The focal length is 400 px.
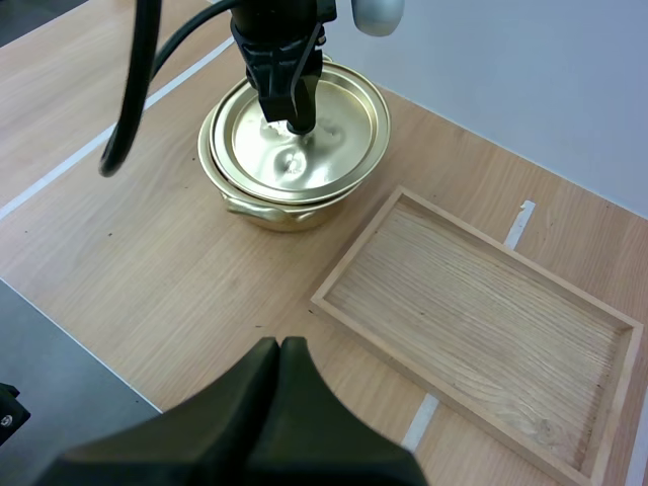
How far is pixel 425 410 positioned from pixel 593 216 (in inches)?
11.74

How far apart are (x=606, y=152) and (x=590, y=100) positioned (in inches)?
2.50

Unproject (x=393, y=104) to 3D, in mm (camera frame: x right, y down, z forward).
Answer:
(85, -182, 506)

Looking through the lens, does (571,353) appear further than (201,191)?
No

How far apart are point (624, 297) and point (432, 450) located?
254 millimetres

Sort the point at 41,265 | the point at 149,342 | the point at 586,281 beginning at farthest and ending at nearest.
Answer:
the point at 586,281 → the point at 41,265 → the point at 149,342

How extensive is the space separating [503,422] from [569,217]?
0.826 ft

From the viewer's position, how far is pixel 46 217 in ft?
1.294

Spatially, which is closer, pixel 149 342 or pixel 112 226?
pixel 149 342

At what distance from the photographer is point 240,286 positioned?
1.225ft

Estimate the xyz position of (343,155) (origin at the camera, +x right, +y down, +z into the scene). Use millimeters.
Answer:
(15, -83, 360)

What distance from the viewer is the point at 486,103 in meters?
0.454

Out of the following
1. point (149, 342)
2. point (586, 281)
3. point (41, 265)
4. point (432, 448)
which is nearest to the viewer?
point (432, 448)

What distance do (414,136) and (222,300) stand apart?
0.299 meters

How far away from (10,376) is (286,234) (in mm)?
984

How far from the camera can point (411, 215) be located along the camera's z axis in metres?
0.414

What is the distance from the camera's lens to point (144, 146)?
1.467 ft

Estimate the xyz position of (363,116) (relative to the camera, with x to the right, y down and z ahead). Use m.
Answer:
(0.036, -0.125, 0.381)

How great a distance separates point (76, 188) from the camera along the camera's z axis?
41.3 cm

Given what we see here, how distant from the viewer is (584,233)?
42.7cm

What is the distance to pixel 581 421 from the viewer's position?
1.071 ft

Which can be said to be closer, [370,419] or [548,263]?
[370,419]

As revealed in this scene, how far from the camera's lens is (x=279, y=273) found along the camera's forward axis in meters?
0.383
